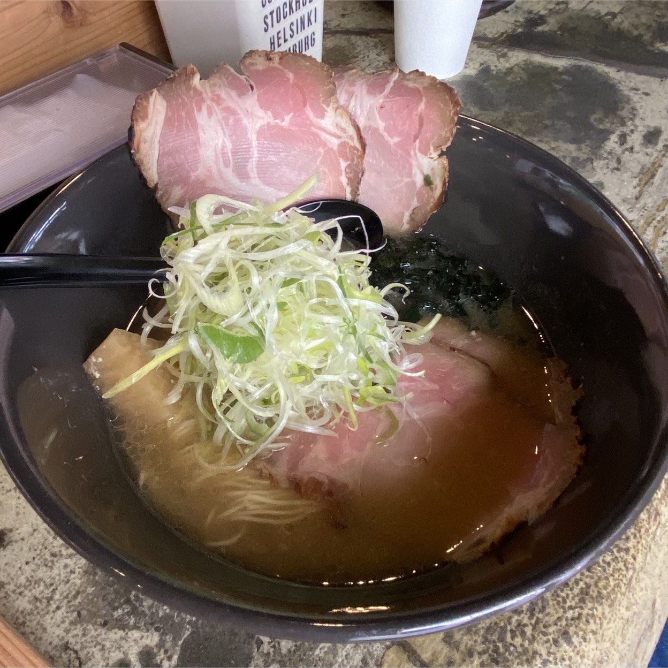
Need depth of the sliced chashu pork at (453, 438) from the camera. (Unit: cm)
25.4 centimeters
How far into the scene is the shredded white scallion, counting from the camera (cm)?
23.3 centimeters
How far is the spot at (391, 245) from where the picture was taken (cm)?
29.7 centimeters
The spot at (220, 384) — depth (cm)?
23.6 centimeters
How far into the scene is the spot at (283, 61), counting from the camera (cm)?
26.6 centimeters
What distance separates the shredded white scallion at (273, 326) from the spot at (220, 384) (cm)?
2.3 centimeters
